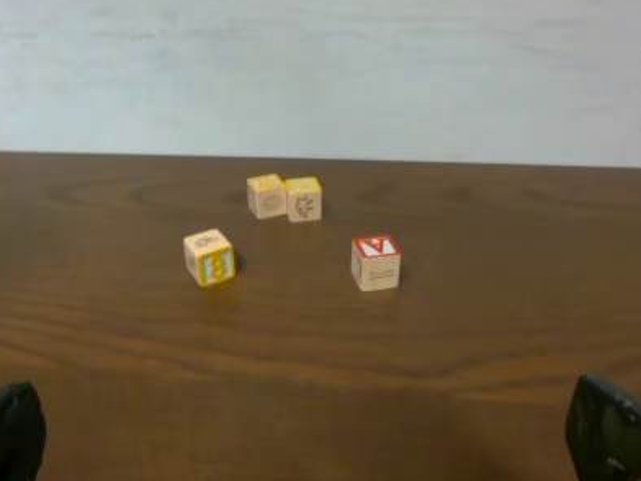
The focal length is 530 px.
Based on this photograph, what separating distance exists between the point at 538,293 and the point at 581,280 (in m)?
0.041

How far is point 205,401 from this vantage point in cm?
31.0

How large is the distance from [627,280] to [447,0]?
0.976 ft

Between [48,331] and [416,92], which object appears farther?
[416,92]

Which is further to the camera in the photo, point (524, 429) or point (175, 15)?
point (175, 15)

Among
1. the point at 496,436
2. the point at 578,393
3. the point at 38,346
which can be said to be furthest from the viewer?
the point at 38,346

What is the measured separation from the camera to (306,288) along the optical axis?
15.90 inches

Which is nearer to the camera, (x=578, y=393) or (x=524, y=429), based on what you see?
(x=578, y=393)

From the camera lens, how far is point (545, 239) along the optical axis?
462 mm

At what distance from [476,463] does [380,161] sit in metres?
0.383

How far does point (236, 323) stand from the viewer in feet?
1.214

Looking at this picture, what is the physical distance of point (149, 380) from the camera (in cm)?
32.3

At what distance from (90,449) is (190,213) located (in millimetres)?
259

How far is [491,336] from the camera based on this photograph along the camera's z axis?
0.361 m

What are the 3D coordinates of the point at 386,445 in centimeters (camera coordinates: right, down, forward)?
(3.5, 11.0, 28.7)

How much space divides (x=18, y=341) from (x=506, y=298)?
0.344m

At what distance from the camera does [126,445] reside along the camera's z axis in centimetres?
28.3

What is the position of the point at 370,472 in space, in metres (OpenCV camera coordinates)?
(0.025, 0.118, 0.274)

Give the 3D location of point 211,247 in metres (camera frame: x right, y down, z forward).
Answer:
(-0.081, 0.005, 0.393)

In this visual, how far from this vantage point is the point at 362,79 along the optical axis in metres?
0.553

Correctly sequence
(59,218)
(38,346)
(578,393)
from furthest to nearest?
(59,218)
(38,346)
(578,393)

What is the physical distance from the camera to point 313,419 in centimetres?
30.1

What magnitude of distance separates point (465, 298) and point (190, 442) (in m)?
0.217
